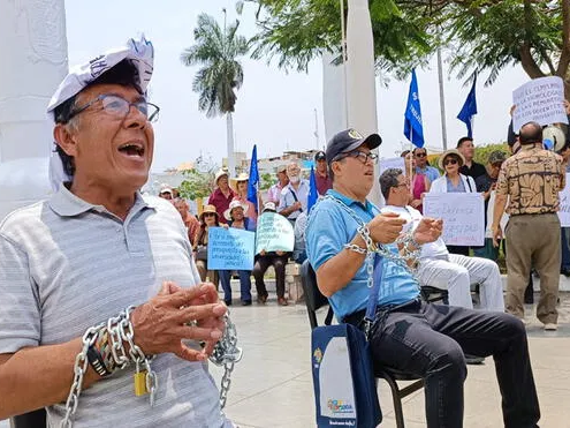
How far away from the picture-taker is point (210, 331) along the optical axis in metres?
1.56

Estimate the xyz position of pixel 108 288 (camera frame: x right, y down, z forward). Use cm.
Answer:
(-47, 20, 168)

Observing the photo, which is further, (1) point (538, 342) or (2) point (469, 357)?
(1) point (538, 342)

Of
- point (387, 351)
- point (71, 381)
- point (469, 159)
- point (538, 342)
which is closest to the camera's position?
point (71, 381)

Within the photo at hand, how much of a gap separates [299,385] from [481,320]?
1994 millimetres

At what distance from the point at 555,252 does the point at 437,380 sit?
380 centimetres

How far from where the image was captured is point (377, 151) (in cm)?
607

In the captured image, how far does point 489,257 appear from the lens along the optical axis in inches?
331

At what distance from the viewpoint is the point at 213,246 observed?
916cm

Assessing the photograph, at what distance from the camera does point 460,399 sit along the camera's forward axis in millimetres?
2749

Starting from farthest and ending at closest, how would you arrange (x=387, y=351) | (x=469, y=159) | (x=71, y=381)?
(x=469, y=159), (x=387, y=351), (x=71, y=381)

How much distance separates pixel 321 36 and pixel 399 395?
23.3 ft

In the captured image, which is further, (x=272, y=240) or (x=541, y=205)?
(x=272, y=240)

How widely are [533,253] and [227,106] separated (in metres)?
42.2

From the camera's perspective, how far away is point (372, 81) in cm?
637

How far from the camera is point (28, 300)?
1592 mm

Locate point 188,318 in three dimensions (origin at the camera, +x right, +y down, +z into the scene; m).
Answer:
(-0.23, 0.25, 1.51)

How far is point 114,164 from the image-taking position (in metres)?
1.80

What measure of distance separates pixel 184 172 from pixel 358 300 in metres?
54.2

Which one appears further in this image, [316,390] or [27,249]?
[316,390]

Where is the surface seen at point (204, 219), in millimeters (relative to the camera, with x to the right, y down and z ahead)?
(-1262, 90, 9853)

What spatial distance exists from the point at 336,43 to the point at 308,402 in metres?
6.32

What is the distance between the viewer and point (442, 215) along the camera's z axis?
700cm
